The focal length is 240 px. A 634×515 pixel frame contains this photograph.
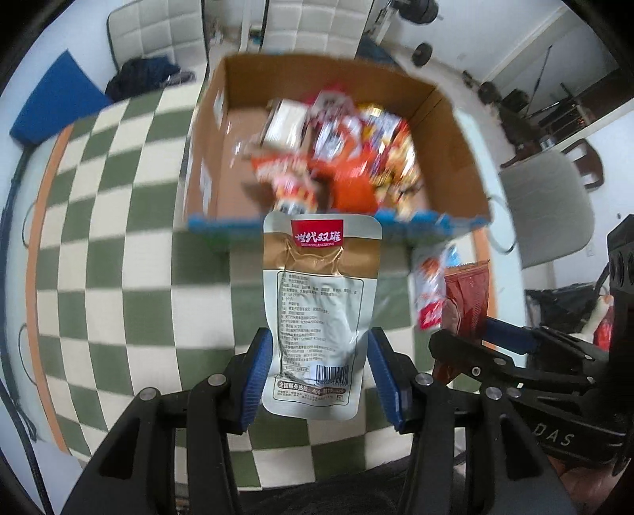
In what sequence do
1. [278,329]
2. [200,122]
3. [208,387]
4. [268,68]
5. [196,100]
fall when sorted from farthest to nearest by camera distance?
[196,100] > [268,68] > [200,122] > [278,329] > [208,387]

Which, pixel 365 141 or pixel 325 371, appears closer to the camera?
pixel 325 371

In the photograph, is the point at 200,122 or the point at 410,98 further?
the point at 410,98

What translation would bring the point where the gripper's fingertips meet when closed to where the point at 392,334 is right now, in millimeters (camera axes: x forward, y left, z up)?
(171, -97, -53)

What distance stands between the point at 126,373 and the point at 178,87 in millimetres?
467

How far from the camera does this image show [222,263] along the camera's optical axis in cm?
27.1

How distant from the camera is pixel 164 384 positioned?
0.230 meters

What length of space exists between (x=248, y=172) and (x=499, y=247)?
0.462 m

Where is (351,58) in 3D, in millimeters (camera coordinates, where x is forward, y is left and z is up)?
(239, -45, 285)

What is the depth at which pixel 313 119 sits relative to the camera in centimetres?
31.2

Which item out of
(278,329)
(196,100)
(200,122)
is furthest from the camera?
(196,100)

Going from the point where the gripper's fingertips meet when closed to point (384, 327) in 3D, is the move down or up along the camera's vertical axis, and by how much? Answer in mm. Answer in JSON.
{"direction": "down", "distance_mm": 42}

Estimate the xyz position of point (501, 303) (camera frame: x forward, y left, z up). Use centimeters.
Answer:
(35.9, -34.2, -6.7)

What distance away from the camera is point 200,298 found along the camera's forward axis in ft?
0.849

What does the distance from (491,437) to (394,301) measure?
0.270 m

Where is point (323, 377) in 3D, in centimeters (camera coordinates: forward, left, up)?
(11.7, -0.2, -5.7)

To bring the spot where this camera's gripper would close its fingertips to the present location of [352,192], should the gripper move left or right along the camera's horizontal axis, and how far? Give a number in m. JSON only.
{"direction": "right", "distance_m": 0.035}

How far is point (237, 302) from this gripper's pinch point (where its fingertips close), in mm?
166

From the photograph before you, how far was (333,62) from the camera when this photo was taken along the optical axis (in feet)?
0.803

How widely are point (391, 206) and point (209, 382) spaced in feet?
0.854

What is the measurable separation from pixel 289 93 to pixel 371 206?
0.222 meters

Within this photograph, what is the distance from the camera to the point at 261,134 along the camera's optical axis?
0.900ft

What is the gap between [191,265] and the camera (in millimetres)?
262

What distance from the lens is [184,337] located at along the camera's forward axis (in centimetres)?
24.7

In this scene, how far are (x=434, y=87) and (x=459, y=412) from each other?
421 millimetres

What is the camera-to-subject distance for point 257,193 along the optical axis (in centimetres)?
28.5
